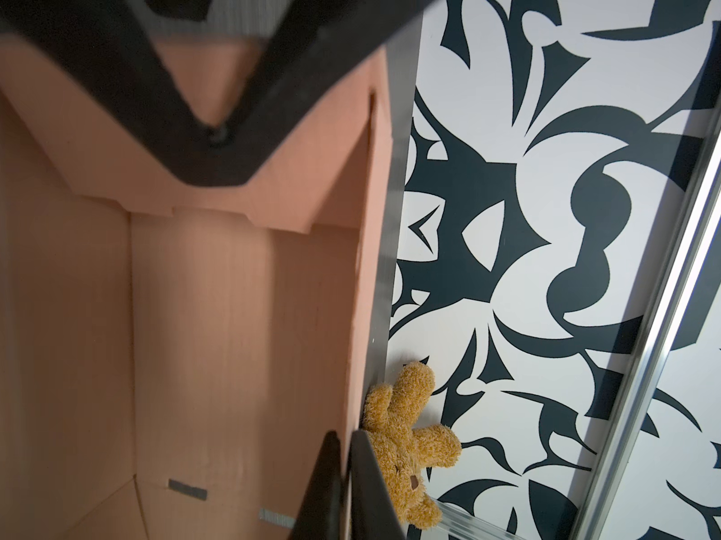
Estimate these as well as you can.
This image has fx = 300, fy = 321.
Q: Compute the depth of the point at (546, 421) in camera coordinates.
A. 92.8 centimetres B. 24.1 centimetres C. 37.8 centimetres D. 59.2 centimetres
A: D
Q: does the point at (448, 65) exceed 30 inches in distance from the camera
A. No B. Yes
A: A
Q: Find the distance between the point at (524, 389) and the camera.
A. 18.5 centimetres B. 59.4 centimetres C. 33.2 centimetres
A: B
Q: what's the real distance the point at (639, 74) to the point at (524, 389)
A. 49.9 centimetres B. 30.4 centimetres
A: A
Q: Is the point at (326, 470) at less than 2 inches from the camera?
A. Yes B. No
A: B
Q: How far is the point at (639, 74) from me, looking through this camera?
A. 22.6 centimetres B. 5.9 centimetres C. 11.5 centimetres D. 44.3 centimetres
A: D
